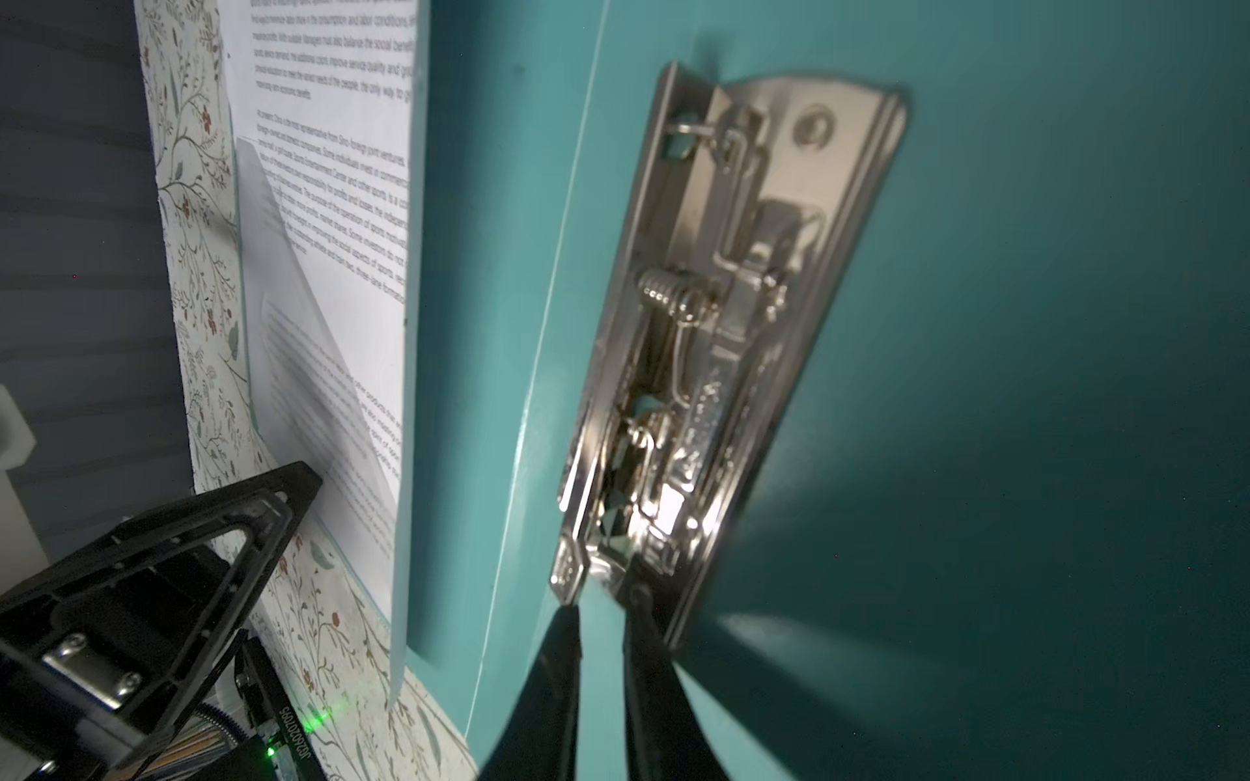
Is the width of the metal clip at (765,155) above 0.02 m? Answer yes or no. Yes.
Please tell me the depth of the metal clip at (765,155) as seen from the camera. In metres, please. 0.067 m.
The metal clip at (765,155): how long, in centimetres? 9.4 cm.
